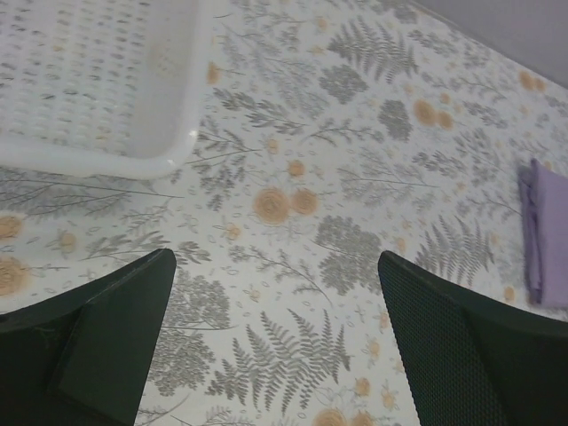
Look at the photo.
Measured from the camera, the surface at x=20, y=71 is 11.6 in away.
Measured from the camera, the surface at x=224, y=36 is 15.3 in away.
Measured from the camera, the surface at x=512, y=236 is 20.8 in away.
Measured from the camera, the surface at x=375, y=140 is 17.8 in away.
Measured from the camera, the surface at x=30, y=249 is 10.9 in away.
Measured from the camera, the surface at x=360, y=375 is 14.9 in away.
